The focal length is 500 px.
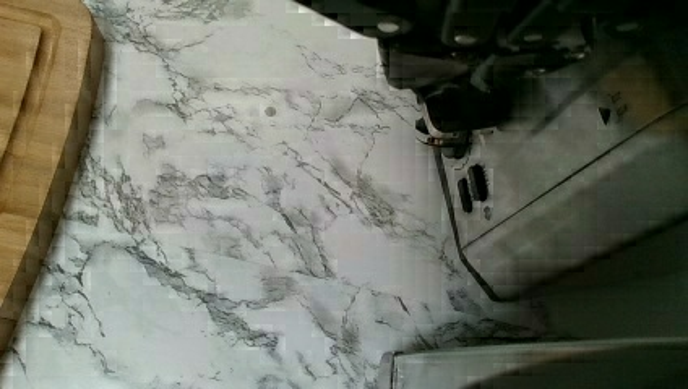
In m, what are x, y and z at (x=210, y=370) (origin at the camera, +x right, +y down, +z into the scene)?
(-0.066, 0.084, 0.232)

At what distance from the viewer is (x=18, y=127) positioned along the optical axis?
243 millimetres

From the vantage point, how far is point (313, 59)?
0.30 m

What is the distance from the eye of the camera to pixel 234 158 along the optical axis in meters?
0.27

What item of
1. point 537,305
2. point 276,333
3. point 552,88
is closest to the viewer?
point 552,88

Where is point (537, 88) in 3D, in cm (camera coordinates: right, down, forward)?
(6.2, -3.4, 16.8)

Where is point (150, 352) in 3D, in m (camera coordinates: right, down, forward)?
(-0.093, 0.075, 0.232)

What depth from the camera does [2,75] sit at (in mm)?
249

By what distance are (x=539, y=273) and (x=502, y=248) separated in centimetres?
1.8

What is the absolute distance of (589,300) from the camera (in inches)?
10.65

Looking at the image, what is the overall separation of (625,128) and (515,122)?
0.05 m

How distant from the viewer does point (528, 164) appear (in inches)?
7.03

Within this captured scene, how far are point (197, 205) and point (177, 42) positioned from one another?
0.10m

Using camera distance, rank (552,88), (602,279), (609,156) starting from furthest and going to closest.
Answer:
(602,279), (552,88), (609,156)

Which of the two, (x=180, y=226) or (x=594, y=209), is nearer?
(x=594, y=209)

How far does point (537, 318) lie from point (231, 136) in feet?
0.62

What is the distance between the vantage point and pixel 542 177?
0.17 metres

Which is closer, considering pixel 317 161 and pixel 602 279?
pixel 602 279

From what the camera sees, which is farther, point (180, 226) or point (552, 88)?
point (180, 226)

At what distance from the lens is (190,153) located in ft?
0.88

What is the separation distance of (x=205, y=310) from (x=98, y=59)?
0.15m

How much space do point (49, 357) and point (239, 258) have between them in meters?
0.09

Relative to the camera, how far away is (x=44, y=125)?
0.24 metres
